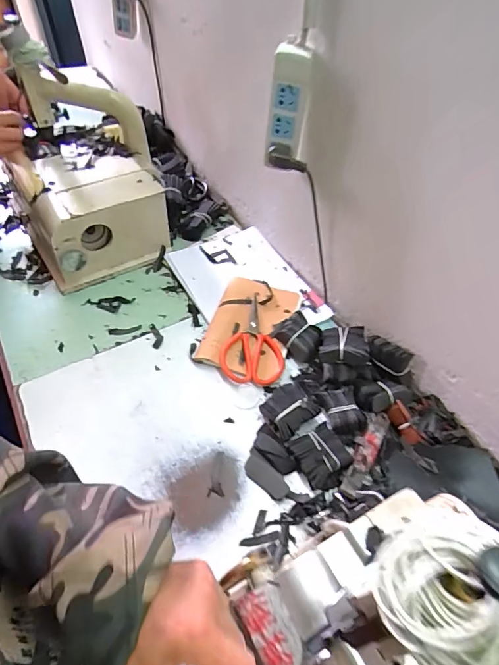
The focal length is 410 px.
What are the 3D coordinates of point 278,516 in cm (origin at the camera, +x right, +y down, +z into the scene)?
(3.9, 24.2, 54.2)

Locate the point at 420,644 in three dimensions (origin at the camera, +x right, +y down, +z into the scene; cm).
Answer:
(8.0, 14.6, 19.3)

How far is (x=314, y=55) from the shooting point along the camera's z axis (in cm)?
56.2

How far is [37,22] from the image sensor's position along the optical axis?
6.592 feet

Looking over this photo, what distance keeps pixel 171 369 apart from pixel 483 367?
456mm

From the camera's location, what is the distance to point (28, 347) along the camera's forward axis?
69.3 centimetres

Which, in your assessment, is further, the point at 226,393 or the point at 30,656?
the point at 226,393

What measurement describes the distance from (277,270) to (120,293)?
1.020 feet

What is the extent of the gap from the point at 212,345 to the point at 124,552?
1.420 ft

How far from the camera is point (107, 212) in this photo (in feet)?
2.403

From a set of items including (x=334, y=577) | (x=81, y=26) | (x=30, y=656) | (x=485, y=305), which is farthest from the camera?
(x=81, y=26)

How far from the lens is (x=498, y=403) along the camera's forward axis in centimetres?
52.4

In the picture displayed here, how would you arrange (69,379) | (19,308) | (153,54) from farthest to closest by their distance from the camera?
(153,54)
(19,308)
(69,379)

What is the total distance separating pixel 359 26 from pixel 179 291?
1.630 ft

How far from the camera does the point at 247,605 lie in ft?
1.183

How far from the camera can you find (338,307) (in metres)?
0.750

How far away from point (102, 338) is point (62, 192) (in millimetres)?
269

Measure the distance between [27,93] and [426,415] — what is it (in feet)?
2.824

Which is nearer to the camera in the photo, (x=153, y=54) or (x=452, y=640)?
(x=452, y=640)

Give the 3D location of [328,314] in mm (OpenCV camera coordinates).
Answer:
(145, -33, 762)

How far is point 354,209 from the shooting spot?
0.679 meters

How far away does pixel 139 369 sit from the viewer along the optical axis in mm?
674
